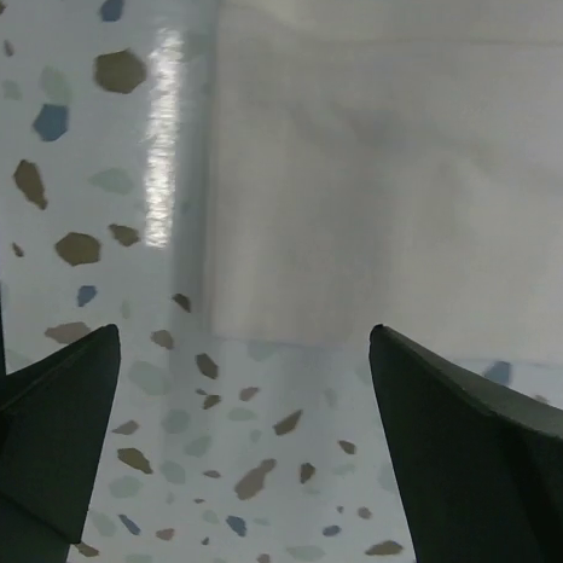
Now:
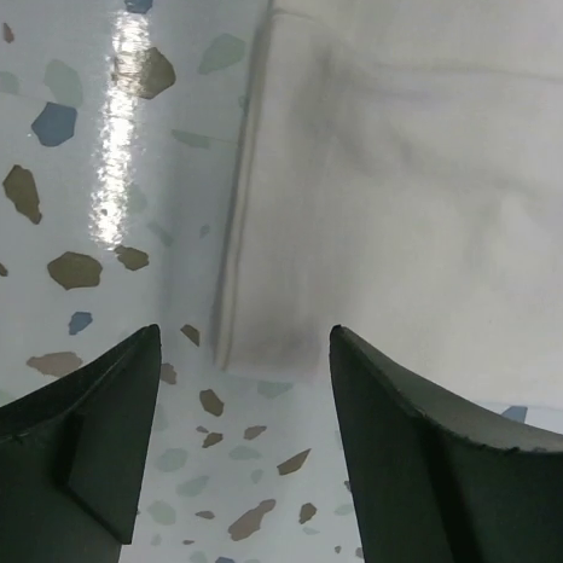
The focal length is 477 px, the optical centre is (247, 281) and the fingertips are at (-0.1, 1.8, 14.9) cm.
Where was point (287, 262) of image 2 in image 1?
[259, 232]
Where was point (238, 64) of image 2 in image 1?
[200, 56]
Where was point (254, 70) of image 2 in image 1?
[214, 60]
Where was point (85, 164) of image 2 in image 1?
[78, 155]
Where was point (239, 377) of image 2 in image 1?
[230, 342]
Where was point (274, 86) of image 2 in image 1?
[232, 72]
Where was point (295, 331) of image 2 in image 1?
[274, 297]
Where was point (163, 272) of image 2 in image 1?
[153, 247]
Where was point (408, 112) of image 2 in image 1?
[352, 86]
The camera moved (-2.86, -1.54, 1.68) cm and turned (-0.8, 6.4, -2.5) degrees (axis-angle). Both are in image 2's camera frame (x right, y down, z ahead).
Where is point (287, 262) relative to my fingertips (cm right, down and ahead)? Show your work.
Match in image 1: (259, 232)
Lens distortion: small
With the camera's turn undone = (259, 232) rotated by (0.8, -6.4, 2.5) degrees = (208, 224)
Disparity in x = 208 - 287 = -79 px
Pixels from centre = 208 - 247 = -39 px
Depth = (focal length × move right - pixels from centre × move ahead) / disparity = (477 × (-2.86) - (-39) × 1.68) / (-79) = (-1364.22 - (-65.52)) / (-79) = -1298.7 / (-79) = 16.4 cm
Right of the camera = (x - centre x) × depth / focal length = (287 - 247) × 16.4 / 477 = 1.4 cm
Down from the camera = (y - centre y) × depth / focal length = (262 - 281) × 16.4 / 477 = -0.7 cm
Offset = (right, down, depth) - fingertips = (1.4, -0.7, 16.4) - (-0.1, 1.8, 14.9) = (1.5, -2.5, 1.5) cm
If I closed now, would that point be between the fingertips? no
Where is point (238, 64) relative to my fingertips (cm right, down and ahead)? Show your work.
Match in image 1: (200, 56)
Lens distortion: small
With the camera's turn undone = (200, 56) rotated by (0.8, -6.4, 2.5) degrees = (155, 41)
Disparity in x = 155 - 238 = -83 px
Pixels from centre = 155 - 247 = -92 px
Depth = (focal length × move right - pixels from centre × move ahead) / disparity = (477 × (-2.86) - (-92) × 1.68) / (-83) = (-1364.22 - (-154.56)) / (-83) = -1209.66 / (-83) = 14.6 cm
Right of the camera = (x - centre x) × depth / focal length = (238 - 247) × 14.6 / 477 = -0.3 cm
Down from the camera = (y - centre y) × depth / focal length = (64 - 281) × 14.6 / 477 = -6.6 cm
Offset = (right, down, depth) - fingertips = (-0.3, -6.6, 14.6) - (-0.1, 1.8, 14.9) = (-0.2, -8.4, -0.3) cm
If I closed now, would that point be between the fingertips? no
